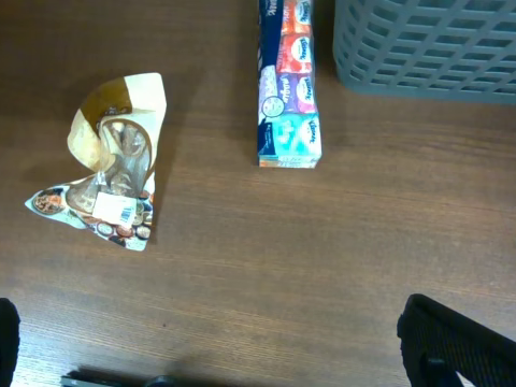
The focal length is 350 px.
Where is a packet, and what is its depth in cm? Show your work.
Pixel: (101, 203)
Endpoints: (84, 228), (142, 74)
Span in pixels = sqrt((142 - 84)^2 + (228 - 74)^2) = 165 px
True span: about 19.9 cm
Distance = focal length * true span / span in pixels = 350 * 19.9 / 165 = 42.2 cm
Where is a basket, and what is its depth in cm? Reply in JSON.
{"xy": [467, 49], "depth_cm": 33.7}
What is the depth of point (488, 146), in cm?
43.7
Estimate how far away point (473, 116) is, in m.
0.45
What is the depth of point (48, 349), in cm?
42.1
